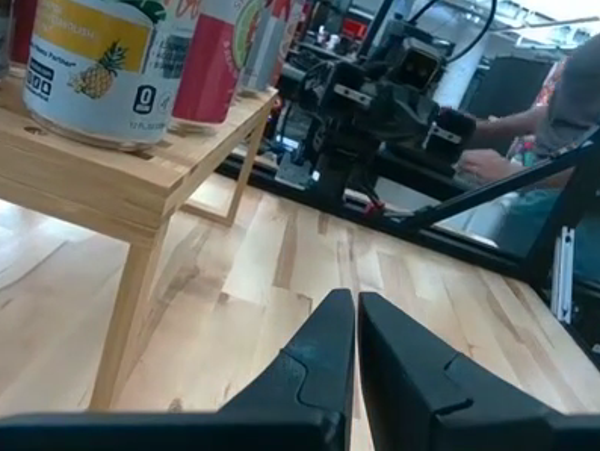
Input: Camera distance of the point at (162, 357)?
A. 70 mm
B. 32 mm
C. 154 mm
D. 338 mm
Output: D. 338 mm
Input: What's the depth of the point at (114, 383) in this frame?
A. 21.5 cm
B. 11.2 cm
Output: A. 21.5 cm
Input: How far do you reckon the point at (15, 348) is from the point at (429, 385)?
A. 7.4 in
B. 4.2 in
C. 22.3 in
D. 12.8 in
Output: D. 12.8 in
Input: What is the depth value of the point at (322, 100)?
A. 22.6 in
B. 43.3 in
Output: A. 22.6 in
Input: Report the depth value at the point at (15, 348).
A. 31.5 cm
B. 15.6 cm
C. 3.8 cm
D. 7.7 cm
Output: A. 31.5 cm
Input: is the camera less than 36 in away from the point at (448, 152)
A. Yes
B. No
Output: A. Yes
